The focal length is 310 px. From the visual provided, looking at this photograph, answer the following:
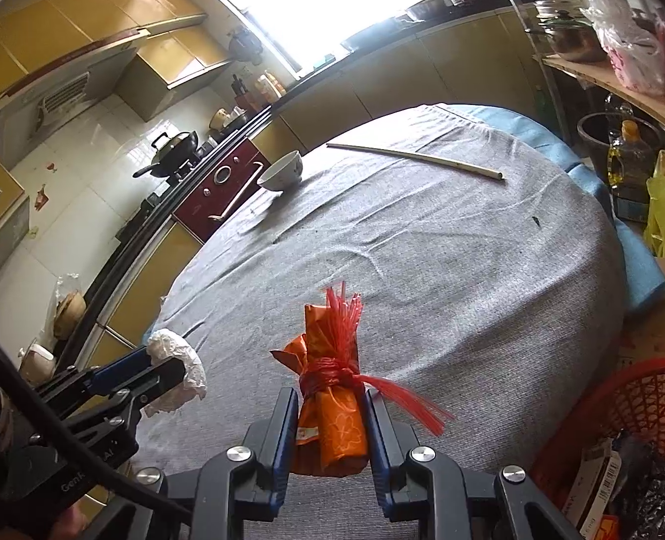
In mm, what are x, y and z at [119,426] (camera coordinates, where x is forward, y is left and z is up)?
(99, 97, -67)

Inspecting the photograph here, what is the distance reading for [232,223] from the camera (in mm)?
795

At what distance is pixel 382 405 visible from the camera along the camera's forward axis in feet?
0.326

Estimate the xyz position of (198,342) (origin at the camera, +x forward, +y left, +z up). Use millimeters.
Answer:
(439, 212, -109)

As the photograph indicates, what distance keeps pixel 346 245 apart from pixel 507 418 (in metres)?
0.268

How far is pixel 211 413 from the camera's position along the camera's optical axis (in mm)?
301

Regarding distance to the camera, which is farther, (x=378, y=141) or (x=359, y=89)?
(x=359, y=89)

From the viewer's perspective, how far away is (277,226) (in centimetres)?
55.5

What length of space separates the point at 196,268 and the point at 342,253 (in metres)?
0.503

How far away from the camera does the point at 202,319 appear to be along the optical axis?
1.591ft

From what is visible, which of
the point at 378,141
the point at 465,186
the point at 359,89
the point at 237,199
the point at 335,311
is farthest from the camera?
the point at 359,89

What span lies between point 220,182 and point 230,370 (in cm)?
94.9

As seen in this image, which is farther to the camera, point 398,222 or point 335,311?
point 398,222

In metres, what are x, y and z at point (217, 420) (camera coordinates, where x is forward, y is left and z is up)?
(0.287, 0.127, -0.161)

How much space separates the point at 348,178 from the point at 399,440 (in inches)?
18.99

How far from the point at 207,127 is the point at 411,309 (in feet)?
7.042

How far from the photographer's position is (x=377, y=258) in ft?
1.030

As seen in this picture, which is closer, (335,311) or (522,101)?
(335,311)

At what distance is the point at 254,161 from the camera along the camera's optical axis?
1284 millimetres

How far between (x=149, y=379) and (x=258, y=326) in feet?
0.698

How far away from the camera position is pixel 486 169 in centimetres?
29.9

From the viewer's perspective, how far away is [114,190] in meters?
1.232

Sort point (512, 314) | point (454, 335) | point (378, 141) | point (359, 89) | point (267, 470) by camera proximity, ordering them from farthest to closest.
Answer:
1. point (359, 89)
2. point (378, 141)
3. point (454, 335)
4. point (512, 314)
5. point (267, 470)
